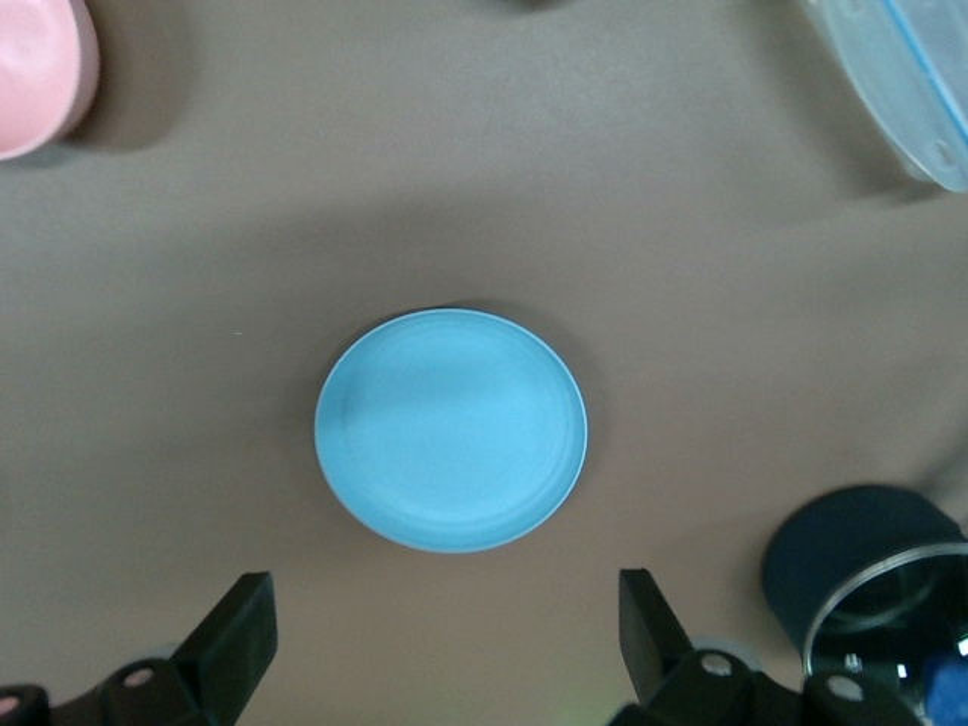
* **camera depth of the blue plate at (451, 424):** 44.7 cm
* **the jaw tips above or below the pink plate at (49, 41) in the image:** below
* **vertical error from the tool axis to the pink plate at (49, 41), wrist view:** 22.9 cm up
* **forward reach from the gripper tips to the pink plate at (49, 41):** 21.2 cm
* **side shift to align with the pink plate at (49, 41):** 24.8 cm to the left
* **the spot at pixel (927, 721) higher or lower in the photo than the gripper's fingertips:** lower
